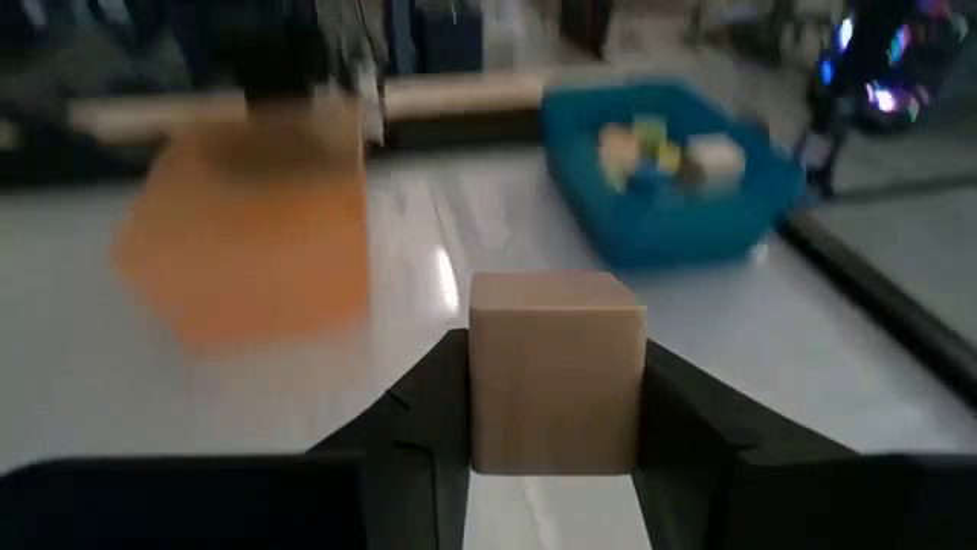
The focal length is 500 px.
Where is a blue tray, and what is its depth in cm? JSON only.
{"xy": [680, 228], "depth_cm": 30.4}
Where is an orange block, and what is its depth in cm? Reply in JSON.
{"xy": [238, 252], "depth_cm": 23.8}
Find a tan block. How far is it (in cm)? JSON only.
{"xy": [557, 321], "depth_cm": 8.5}
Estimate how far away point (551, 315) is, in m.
0.09
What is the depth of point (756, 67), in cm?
304.2
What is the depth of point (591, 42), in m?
3.29
